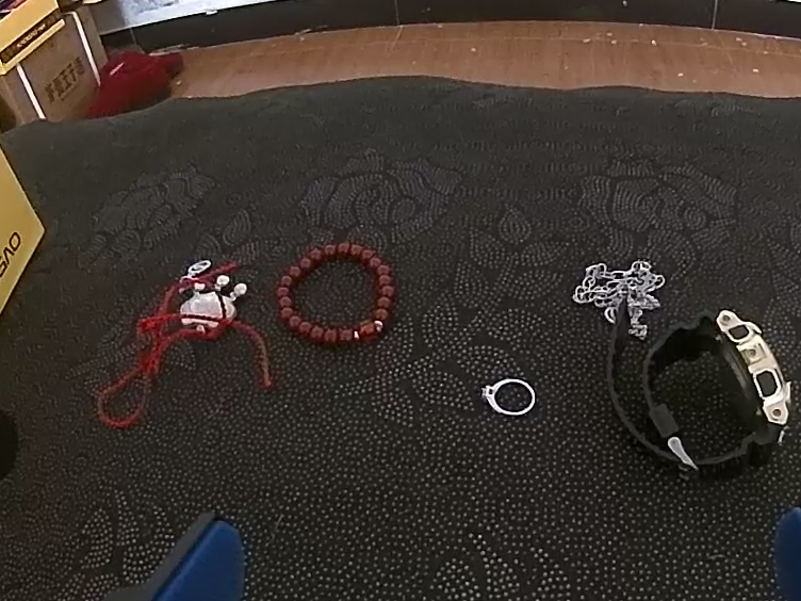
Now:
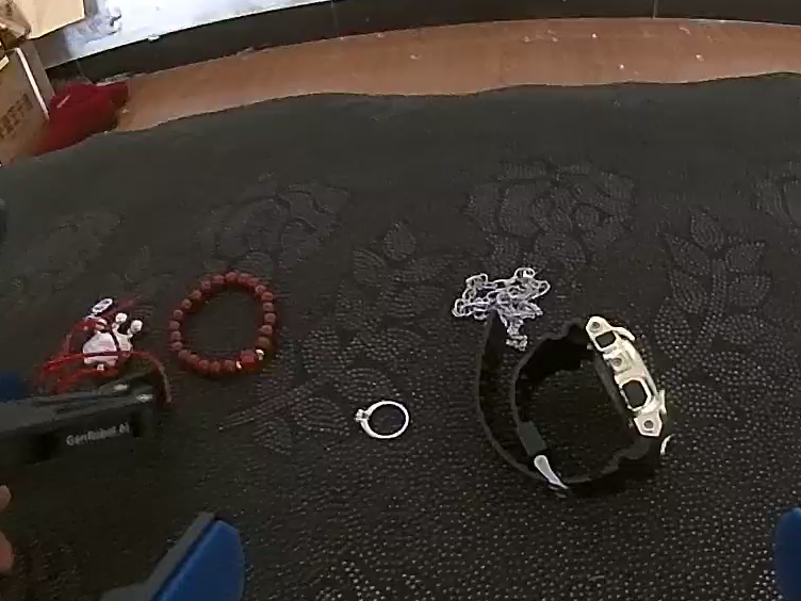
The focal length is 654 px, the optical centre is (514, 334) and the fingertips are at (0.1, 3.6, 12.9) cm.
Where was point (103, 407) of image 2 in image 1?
[203, 370]
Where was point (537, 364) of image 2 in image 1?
[664, 352]
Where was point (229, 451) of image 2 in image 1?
[346, 420]
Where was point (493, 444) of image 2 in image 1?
[624, 425]
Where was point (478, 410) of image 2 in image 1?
[610, 392]
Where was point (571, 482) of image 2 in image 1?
[701, 463]
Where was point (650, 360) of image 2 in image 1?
[774, 354]
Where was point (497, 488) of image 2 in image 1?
[622, 468]
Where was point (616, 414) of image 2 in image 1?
[735, 404]
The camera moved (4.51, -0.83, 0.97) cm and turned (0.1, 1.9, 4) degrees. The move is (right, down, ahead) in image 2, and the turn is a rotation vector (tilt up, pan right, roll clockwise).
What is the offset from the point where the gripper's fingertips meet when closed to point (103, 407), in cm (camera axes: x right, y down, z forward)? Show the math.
In image 1: (203, 370)
Lens distortion: too large to triangulate
Estimated depth ≈ 21.8 cm
Right of the camera ≈ -16.1 cm
Down from the camera ≈ 2.8 cm
Offset = (right, down, depth) - fingertips = (-16.1, 2.8, 21.8) - (0.1, 3.6, 12.9) = (-16.2, -0.8, 8.9) cm
Between the fingers? no
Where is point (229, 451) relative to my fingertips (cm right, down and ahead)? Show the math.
In image 1: (346, 420)
Lens distortion: too large to triangulate
Estimated depth ≈ 26.3 cm
Right of the camera ≈ -12.4 cm
Down from the camera ≈ 5.1 cm
Offset = (right, down, depth) - fingertips = (-12.4, 5.1, 26.3) - (0.1, 3.6, 12.9) = (-12.5, 1.5, 13.4) cm
Between the fingers? no
